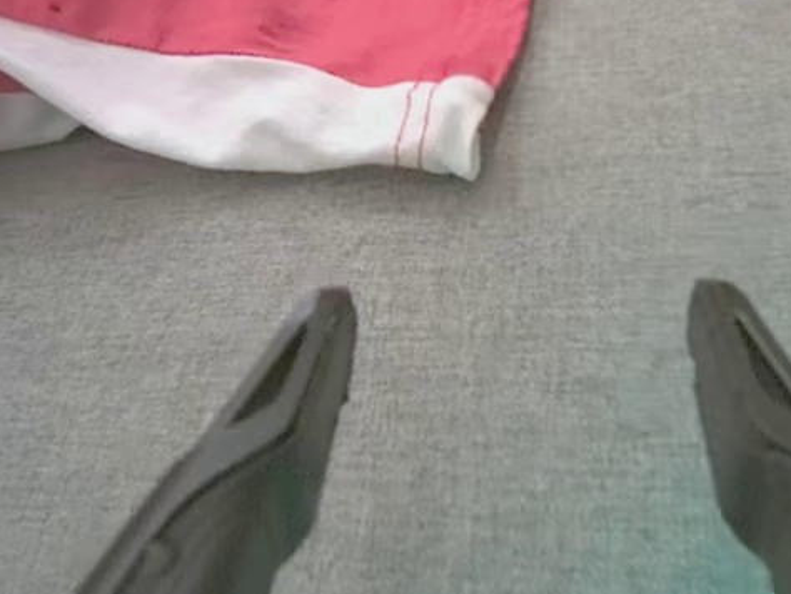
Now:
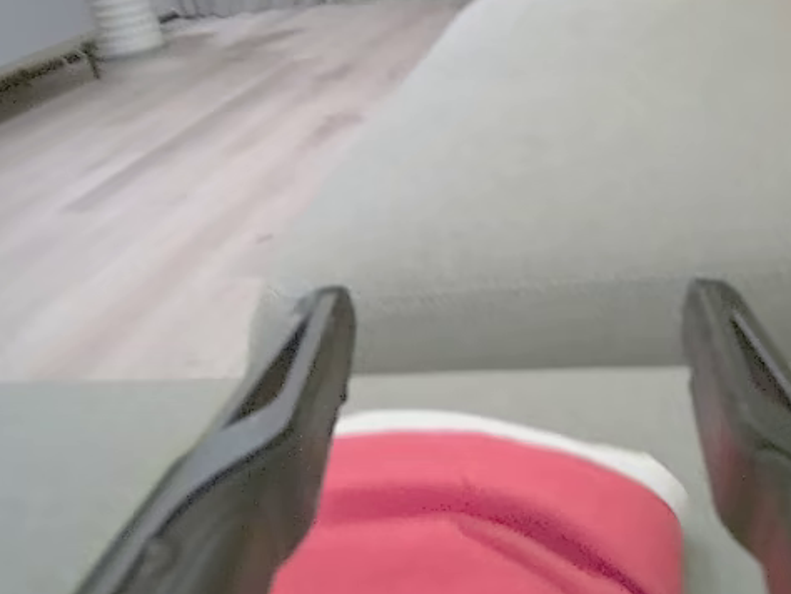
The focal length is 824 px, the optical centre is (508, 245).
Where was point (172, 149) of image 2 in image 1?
out of view
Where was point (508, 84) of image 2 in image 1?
out of view
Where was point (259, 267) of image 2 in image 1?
out of view
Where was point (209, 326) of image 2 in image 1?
hidden
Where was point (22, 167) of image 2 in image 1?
out of view
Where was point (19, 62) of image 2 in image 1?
out of view
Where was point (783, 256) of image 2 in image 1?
out of view
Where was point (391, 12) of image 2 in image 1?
out of view
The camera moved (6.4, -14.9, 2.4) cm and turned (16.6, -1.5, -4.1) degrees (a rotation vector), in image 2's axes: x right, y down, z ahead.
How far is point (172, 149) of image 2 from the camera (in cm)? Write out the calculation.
In image 1: out of view, so can't triangulate
Estimated depth ≈ 204.6 cm
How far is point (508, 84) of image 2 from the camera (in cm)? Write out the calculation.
In image 1: out of view, so can't triangulate
Estimated depth ≈ 84.8 cm
